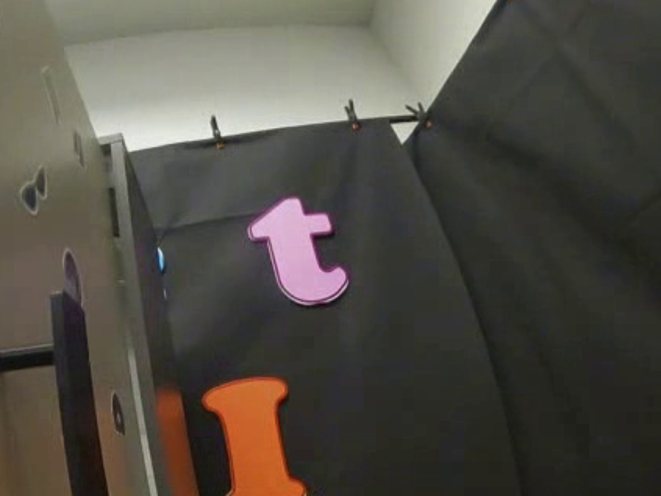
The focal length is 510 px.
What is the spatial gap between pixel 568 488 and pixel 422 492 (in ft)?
0.721

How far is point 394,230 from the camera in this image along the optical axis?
0.841 meters

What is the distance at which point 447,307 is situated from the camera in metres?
0.777

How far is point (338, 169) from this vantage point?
0.905m

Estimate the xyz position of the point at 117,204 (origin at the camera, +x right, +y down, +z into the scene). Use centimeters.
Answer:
(-18.7, -4.7, 41.7)

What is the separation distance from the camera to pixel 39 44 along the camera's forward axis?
0.801 feet

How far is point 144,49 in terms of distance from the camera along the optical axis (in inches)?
69.13

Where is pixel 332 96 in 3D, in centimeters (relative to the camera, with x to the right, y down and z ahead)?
(2.9, -60.8, 172.7)

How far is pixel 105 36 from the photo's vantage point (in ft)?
5.726

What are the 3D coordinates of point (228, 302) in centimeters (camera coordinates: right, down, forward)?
(-15.1, 9.3, 74.0)

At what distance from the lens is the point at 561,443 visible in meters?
0.620

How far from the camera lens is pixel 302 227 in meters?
0.823

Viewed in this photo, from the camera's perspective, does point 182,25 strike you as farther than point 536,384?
Yes

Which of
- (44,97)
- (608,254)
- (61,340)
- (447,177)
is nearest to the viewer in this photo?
(61,340)

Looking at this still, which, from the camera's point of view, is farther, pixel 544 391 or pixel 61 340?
pixel 544 391

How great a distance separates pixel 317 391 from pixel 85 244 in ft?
1.601

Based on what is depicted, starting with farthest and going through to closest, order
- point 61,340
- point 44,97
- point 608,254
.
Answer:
point 608,254 > point 44,97 > point 61,340

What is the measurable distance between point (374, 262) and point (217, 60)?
4.432ft

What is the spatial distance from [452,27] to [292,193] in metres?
1.041

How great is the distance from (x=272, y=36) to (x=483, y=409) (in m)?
1.765

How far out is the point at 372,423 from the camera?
672 millimetres

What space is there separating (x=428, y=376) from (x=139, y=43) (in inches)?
70.61

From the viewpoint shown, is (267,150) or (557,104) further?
(267,150)
